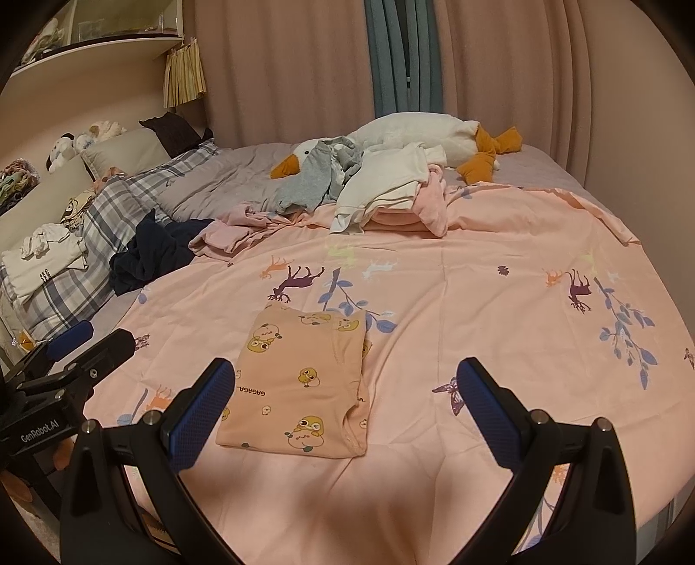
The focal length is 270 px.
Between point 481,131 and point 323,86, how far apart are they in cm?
89.3

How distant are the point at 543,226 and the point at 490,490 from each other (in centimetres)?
62.4

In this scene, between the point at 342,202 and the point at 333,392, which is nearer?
the point at 333,392

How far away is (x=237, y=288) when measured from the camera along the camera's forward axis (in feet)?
1.760

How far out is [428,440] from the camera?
0.261 metres

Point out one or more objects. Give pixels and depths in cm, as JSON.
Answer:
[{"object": "bedspread", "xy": [499, 330], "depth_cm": 37.1}]

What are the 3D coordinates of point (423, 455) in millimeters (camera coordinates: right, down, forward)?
(85, 192, 246)

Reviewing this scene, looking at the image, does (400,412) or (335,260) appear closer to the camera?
(400,412)

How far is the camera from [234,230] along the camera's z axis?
2.151ft

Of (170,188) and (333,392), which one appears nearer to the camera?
(333,392)

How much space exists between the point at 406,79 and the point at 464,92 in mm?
305

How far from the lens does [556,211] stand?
55.0 centimetres

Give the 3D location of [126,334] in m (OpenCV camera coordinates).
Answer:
(-0.142, 0.033, 0.125)

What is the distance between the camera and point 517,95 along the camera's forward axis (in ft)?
2.987

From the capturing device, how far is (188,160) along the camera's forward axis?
102.8cm

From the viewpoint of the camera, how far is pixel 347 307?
45.8cm

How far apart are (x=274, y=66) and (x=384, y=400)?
1625 mm

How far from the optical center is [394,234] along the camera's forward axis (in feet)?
2.042
